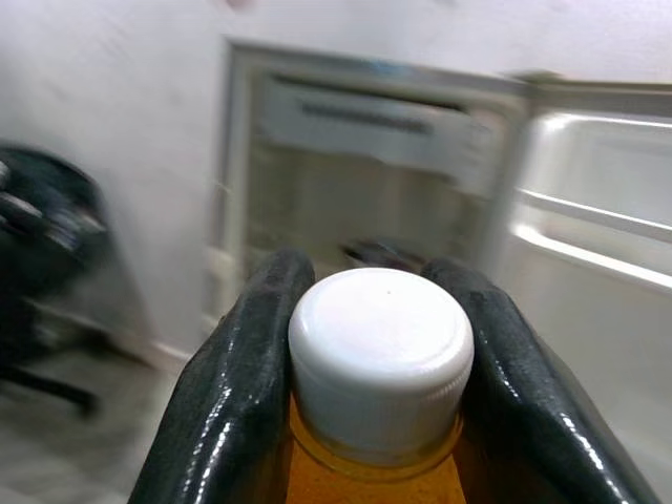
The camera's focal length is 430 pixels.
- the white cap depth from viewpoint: 5.8 cm
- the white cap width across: 2.5 cm
